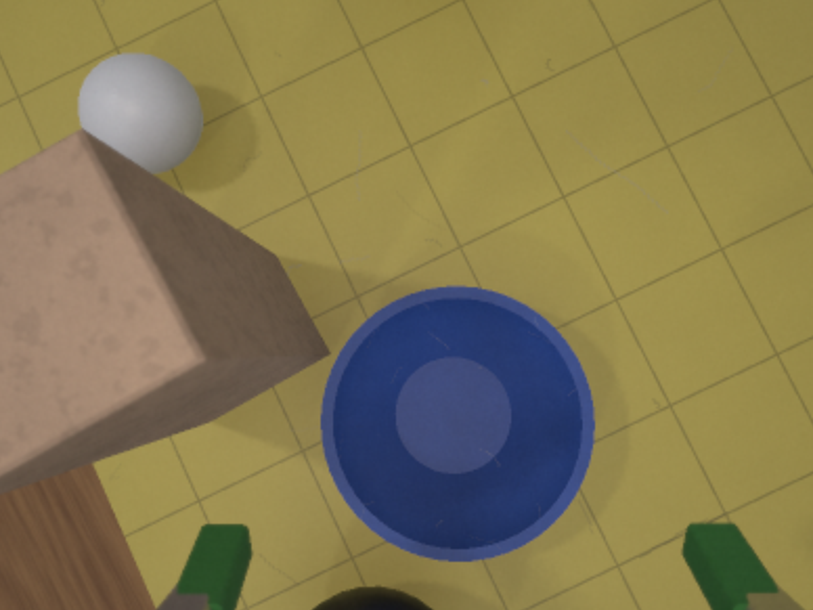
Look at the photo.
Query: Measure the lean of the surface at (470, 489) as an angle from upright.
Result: Approx. 47 degrees
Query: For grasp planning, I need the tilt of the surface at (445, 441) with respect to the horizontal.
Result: Approx. 0 degrees
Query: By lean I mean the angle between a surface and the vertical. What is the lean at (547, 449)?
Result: Approx. 42 degrees
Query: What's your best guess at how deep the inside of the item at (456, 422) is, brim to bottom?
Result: Approx. 0.020 m
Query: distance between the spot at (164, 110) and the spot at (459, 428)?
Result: Approx. 0.133 m
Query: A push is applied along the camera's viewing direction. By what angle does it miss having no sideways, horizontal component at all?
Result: Approx. 4 degrees
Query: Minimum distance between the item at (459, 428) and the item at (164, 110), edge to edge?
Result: Approx. 0.079 m
